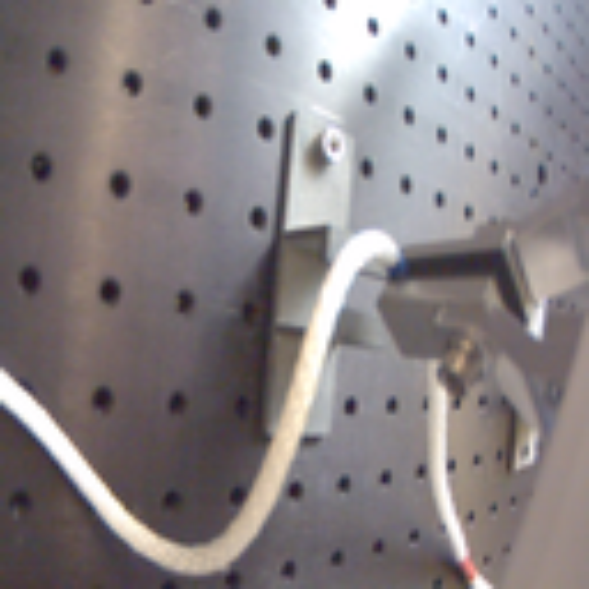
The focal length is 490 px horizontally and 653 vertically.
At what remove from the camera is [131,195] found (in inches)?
5.41

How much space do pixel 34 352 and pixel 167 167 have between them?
2.28 inches

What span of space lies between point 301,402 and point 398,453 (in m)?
0.108

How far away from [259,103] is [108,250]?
65 mm

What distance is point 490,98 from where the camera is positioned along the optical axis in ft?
0.819

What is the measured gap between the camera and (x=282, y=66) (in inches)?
6.61

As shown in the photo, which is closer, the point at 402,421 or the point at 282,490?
the point at 282,490

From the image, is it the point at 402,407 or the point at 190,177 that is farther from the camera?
the point at 402,407

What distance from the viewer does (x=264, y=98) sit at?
6.44 inches

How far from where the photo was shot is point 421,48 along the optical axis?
213 mm

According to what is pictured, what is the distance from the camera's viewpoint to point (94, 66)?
0.422 ft

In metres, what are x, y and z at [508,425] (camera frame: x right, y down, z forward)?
(0.125, 0.057, 0.267)

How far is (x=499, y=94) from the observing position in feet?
0.838

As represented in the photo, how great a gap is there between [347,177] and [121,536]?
0.124m

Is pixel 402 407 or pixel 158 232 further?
pixel 402 407

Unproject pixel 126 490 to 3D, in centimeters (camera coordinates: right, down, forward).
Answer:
(-5.3, 4.4, 13.8)

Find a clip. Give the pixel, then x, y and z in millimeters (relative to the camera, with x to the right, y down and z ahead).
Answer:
(301,292), at (1, -2, 170)

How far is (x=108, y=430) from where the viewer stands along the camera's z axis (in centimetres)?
13.4
